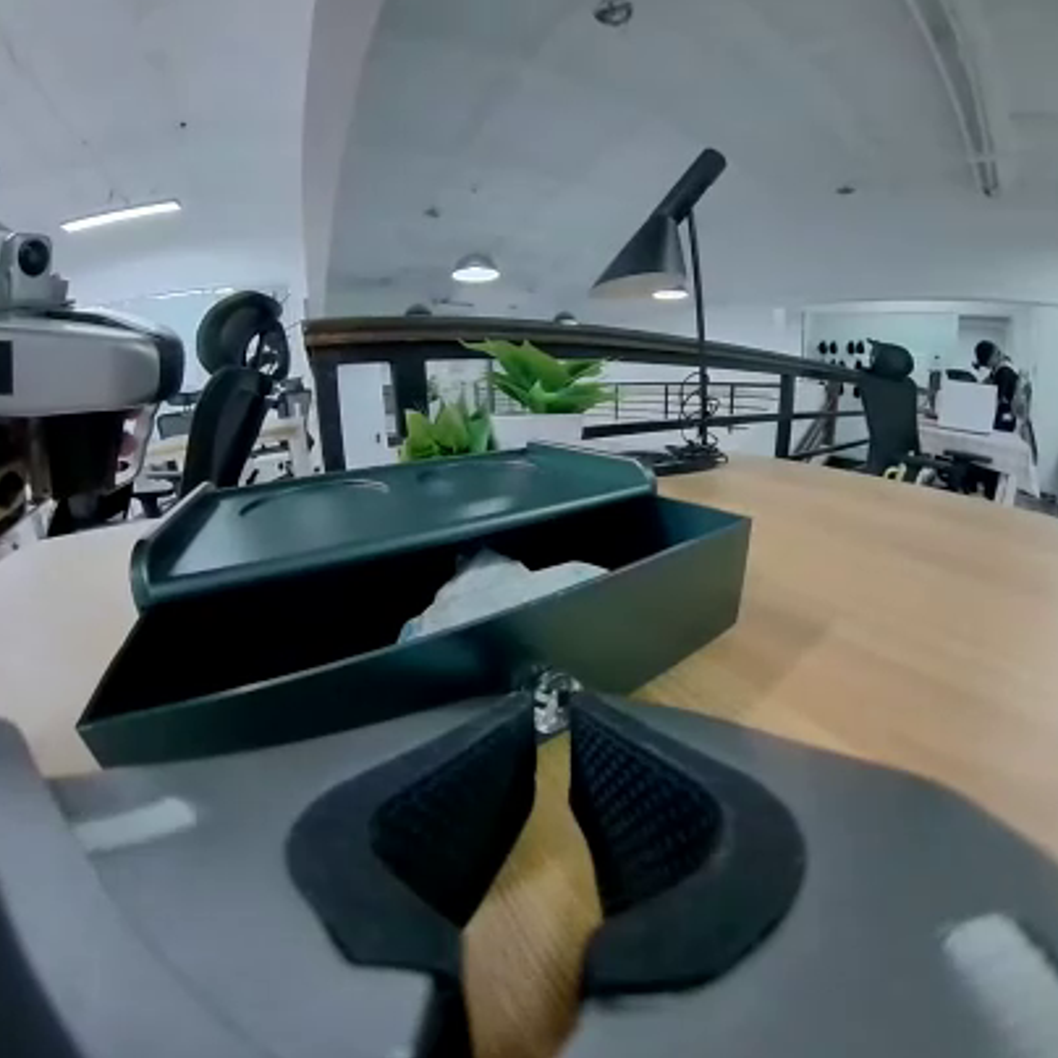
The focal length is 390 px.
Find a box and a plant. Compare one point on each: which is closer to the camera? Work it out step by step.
Box: at (299, 569), depth ≈ 14.0 cm
Plant: at (543, 383), depth ≈ 39.4 cm
Compare the depths: 14.0 < 39.4
Closer to the camera: box
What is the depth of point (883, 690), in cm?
14.7
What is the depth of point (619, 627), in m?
0.156
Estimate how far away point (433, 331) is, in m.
0.675
